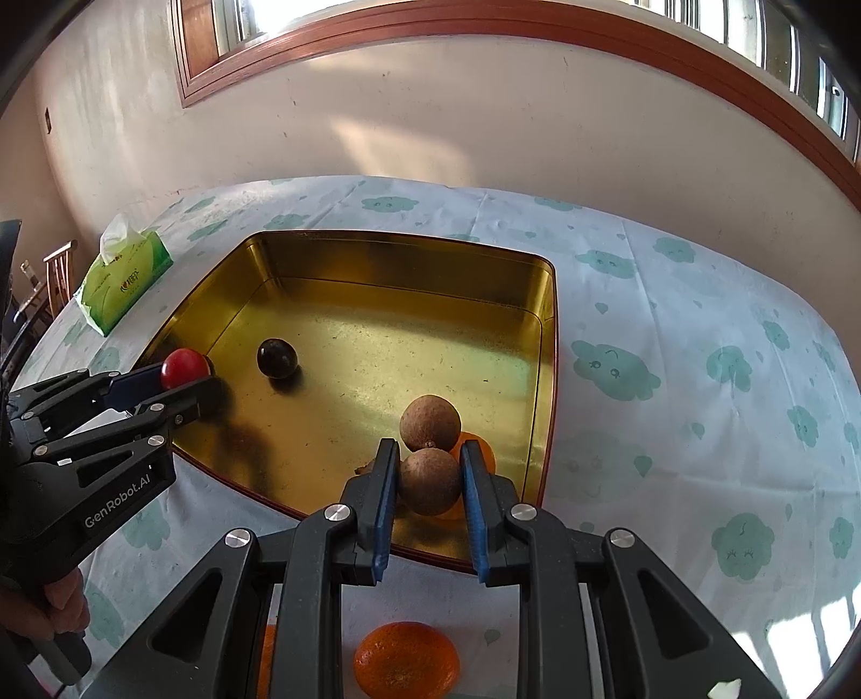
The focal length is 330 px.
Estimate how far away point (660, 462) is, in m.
0.151
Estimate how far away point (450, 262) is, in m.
0.214
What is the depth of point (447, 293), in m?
0.237
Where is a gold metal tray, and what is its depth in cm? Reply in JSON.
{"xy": [387, 319], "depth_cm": 22.9}
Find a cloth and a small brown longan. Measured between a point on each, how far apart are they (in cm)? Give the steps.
Cloth: at (710, 406), depth ≈ 16.8 cm
Small brown longan: at (429, 421), depth ≈ 11.5 cm
Offset across the image ≈ 19.6 cm
Depth offset = 16.8 - 11.5 = 5.3 cm
Straight-line distance = √(offset across the image² + depth offset²) = √(19.6² + 5.3²) = 20.3 cm
